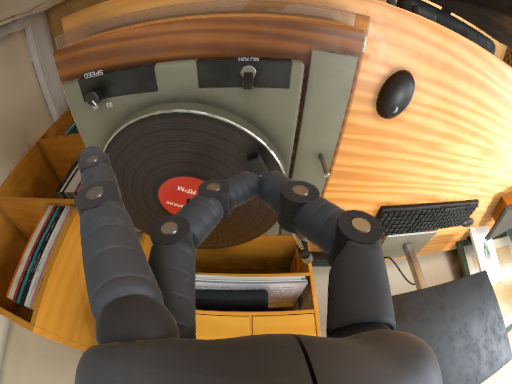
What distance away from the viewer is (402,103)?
33.7cm

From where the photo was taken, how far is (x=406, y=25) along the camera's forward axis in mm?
259

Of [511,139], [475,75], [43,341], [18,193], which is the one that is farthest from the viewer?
[18,193]

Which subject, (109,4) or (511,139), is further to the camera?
(511,139)

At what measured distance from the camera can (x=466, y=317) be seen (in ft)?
1.497

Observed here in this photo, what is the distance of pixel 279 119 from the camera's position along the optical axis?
0.293 m

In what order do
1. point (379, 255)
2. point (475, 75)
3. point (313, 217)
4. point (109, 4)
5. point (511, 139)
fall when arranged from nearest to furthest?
point (379, 255) < point (313, 217) < point (109, 4) < point (475, 75) < point (511, 139)

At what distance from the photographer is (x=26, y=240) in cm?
69.1

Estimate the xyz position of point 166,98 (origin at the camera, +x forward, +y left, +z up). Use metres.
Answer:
(0.265, 0.111, 0.116)

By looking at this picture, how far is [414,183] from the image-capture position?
520 mm

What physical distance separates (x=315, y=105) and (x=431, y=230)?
73.5 centimetres

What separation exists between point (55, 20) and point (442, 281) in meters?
2.252

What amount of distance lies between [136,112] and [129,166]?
0.256 ft

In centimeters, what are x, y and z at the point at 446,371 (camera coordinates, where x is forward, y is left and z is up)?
(35.9, -51.9, -48.9)

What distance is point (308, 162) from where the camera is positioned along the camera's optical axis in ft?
1.176

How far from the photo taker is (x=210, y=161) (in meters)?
0.303

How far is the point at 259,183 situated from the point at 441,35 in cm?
43.6

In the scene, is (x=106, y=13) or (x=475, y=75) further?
(x=475, y=75)

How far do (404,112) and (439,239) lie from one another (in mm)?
695

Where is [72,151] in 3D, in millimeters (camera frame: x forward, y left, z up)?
(832, 824, 182)

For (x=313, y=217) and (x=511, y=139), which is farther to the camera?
(x=511, y=139)

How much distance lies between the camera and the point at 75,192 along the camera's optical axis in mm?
575

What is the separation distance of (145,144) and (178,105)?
0.069 metres
